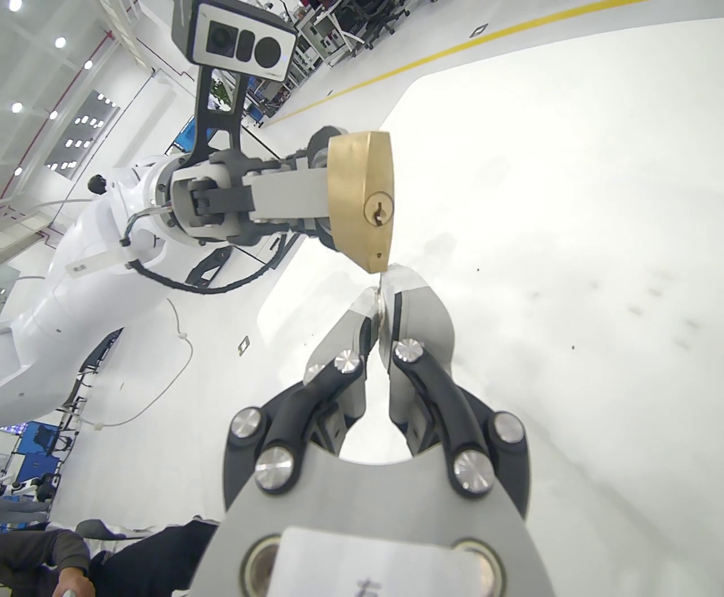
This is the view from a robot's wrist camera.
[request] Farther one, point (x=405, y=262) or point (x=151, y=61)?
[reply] Point (x=151, y=61)
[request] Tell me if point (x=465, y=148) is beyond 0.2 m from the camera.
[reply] Yes
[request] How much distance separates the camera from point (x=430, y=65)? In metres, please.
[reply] ~2.20 m
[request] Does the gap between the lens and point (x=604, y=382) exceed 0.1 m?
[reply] Yes
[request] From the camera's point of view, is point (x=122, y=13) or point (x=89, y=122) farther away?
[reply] Point (x=89, y=122)
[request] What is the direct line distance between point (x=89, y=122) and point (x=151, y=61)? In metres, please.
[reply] ~1.48 m
